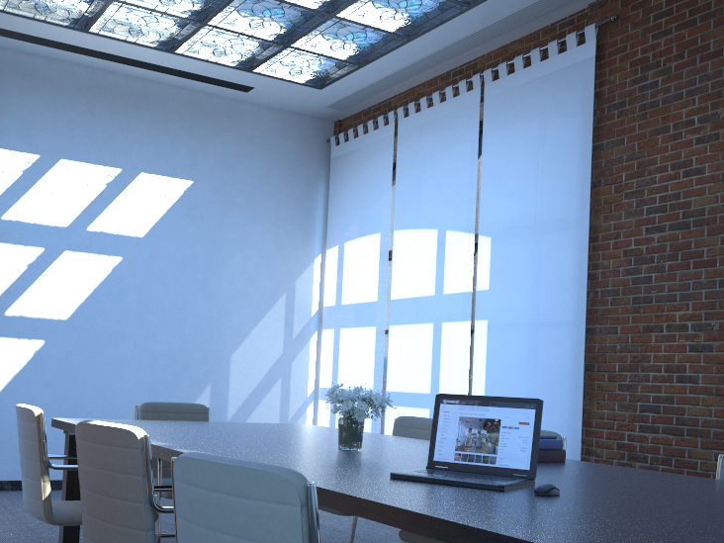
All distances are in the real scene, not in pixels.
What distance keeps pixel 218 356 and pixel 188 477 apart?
687 cm

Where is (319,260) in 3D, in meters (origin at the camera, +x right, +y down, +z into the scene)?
(-0.46, -0.12, 9.59)

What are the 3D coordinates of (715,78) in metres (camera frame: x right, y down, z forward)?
(2.21, -1.20, 5.70)

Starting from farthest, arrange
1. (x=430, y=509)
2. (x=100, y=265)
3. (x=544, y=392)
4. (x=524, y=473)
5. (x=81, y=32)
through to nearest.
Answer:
(x=100, y=265), (x=81, y=32), (x=544, y=392), (x=524, y=473), (x=430, y=509)

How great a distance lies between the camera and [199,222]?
8874mm

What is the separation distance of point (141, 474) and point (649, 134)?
443 centimetres

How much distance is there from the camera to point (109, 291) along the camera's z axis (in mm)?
8317

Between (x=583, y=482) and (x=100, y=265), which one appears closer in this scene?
(x=583, y=482)

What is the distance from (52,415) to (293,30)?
406 centimetres

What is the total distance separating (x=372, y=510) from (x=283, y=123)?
25.1 ft

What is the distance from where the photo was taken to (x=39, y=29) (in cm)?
756

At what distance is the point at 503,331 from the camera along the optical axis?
6.96 m

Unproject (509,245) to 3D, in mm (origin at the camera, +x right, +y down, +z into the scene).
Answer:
(1166, -198, 7026)

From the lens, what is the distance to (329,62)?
8131 mm

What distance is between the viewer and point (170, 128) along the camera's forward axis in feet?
28.9

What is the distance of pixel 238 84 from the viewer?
9677 mm

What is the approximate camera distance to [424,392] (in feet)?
25.4

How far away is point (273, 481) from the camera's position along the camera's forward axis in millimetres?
1836

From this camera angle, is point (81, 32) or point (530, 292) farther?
point (81, 32)

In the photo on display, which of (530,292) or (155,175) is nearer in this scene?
(530,292)

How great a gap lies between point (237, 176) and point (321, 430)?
4.33 m

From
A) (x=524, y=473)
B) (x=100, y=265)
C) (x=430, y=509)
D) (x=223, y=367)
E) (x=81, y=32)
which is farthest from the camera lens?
(x=223, y=367)

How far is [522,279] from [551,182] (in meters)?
0.76
